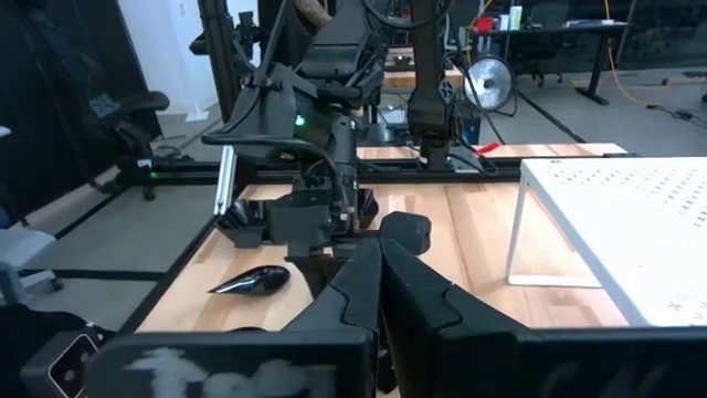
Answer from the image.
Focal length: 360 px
Input: Where along the depth axis is point (261,280), counting from the camera? (Unit: m) Round it.
Output: 0.4 m
Input: Where along the depth axis is point (407,177), counting from the camera? (Unit: m) Round it.
Output: 0.7 m
Input: Where along the depth axis is point (30,143), counting from the camera? (Unit: m) Round it.
Output: 2.3 m
Input: Where along the depth axis is point (243,104), counting from the camera? (Unit: m) Round it.
Output: 0.3 m
Input: Where along the depth axis is point (595,24), counting from the camera? (Unit: m) Round it.
Output: 3.7 m
